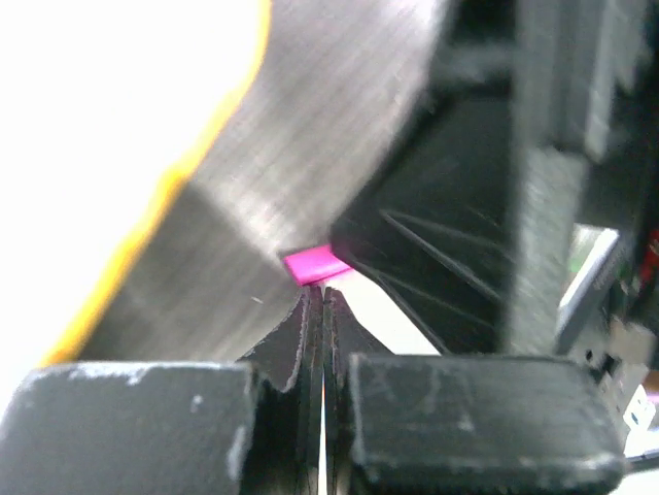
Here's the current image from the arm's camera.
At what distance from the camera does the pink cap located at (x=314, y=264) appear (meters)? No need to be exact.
0.15m
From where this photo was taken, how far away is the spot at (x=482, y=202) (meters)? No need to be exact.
0.09m
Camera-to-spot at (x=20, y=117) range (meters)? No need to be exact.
0.11m
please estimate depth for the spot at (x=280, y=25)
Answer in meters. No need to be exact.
0.14m
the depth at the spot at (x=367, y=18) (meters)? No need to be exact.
0.16m
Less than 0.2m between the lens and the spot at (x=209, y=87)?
Yep
